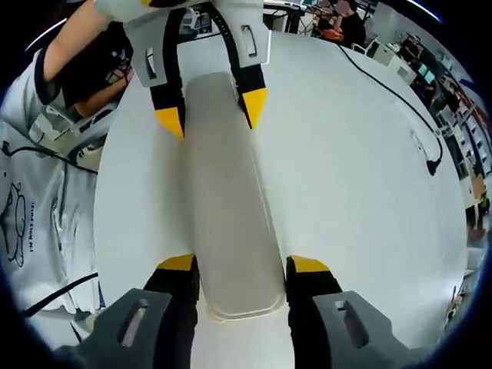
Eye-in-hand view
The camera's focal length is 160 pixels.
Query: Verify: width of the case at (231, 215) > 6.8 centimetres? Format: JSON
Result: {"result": false}
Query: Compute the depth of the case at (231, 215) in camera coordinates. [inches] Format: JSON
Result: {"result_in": 4.1}
